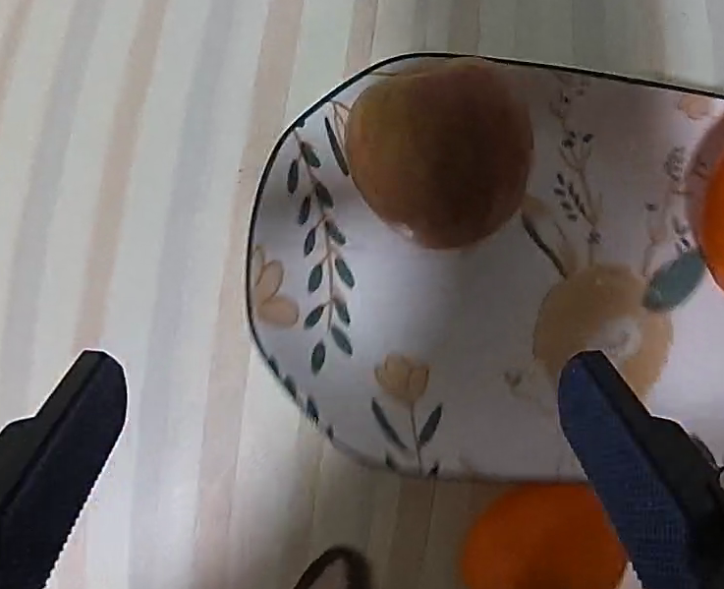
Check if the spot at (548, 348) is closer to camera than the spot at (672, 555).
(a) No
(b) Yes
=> (a)
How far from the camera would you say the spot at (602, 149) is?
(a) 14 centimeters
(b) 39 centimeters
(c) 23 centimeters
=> (c)
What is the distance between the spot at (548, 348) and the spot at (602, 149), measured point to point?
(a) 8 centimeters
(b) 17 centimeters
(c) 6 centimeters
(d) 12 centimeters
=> (a)
